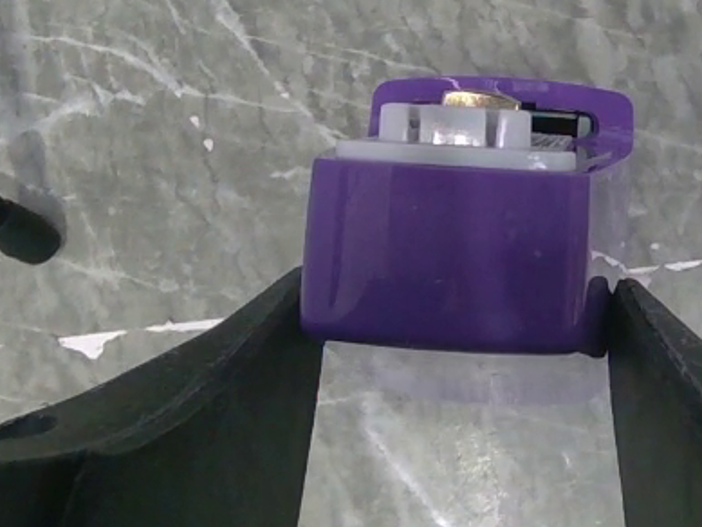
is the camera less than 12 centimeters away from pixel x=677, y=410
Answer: yes
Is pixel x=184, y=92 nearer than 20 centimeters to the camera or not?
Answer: no
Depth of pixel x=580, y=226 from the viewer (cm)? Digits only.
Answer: 9.9
